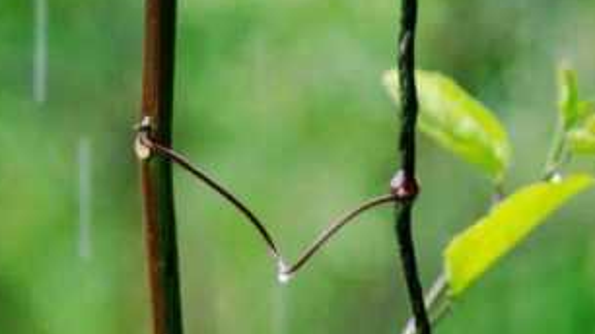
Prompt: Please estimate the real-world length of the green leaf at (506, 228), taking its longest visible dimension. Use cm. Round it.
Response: 3 centimeters

